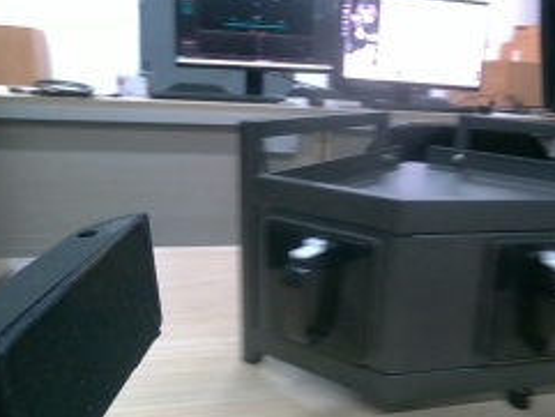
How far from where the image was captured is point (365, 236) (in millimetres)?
271

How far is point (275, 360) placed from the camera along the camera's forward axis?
1.130 feet

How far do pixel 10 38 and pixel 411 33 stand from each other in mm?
2637

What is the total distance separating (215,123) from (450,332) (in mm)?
1442

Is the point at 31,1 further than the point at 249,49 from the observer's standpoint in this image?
Yes

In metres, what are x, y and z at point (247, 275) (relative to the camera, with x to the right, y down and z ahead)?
(-0.018, 0.043, 0.327)

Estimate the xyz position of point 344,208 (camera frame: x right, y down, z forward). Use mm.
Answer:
(38, 0, 277)

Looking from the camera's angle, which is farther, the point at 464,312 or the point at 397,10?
the point at 397,10

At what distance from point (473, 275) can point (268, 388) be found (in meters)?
0.143

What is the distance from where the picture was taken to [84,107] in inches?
61.95

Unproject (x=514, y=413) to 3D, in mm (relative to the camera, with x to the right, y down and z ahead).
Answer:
(141, 122, 283)

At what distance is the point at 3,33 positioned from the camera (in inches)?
131.45

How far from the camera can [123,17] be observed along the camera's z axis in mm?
3519

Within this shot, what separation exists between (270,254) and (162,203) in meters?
1.421

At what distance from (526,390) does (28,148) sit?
5.233 ft

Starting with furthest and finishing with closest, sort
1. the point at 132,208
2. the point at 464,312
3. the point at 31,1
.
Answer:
the point at 31,1
the point at 132,208
the point at 464,312

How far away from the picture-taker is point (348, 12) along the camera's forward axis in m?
1.897

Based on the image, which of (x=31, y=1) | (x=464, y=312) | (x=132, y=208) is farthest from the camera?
(x=31, y=1)

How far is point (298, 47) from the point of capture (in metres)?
1.948

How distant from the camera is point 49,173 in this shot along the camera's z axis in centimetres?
161.7

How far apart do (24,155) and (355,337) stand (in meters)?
1.542

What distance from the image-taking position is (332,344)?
29.7cm

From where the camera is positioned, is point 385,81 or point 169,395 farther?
point 385,81
